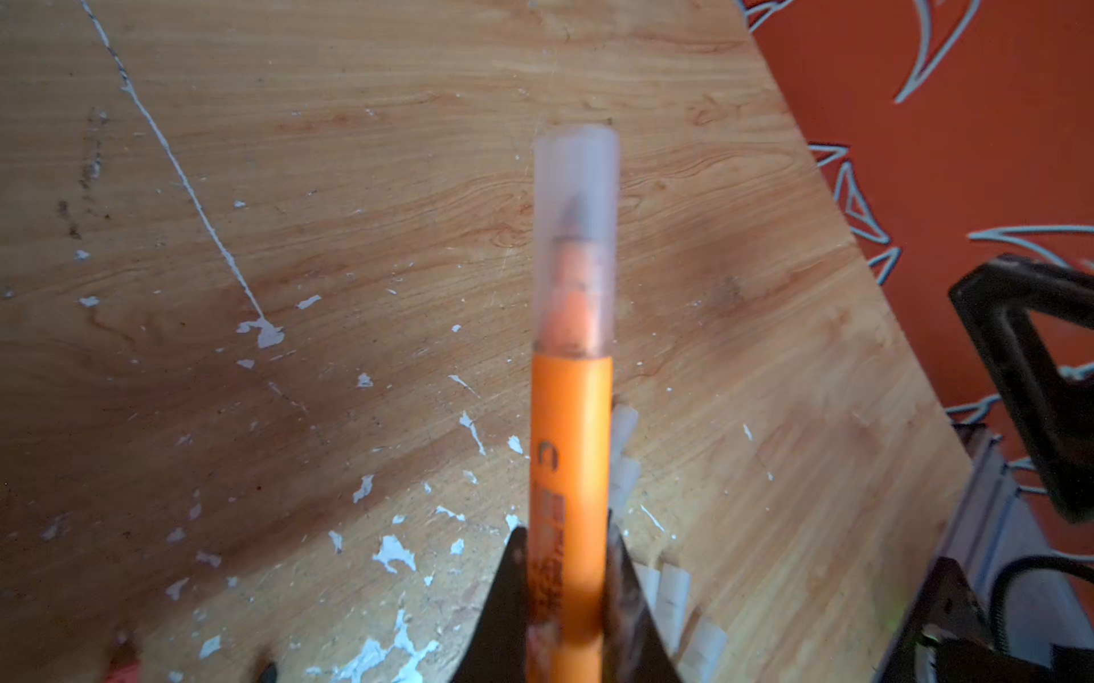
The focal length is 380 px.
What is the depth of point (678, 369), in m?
0.27
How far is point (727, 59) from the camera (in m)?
0.42
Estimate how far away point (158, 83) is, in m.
0.18
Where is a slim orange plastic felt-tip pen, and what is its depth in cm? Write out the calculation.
Position in the image: (575, 152)
Endpoints: (531, 403), (610, 404)
Size in the image = sqrt((610 - 531)^2 + (404 - 403)^2) = 79 px
Physical size: about 1.5 cm
Depth = focal length * physical size / size in the image = 380 * 1.5 / 79 = 7.2 cm
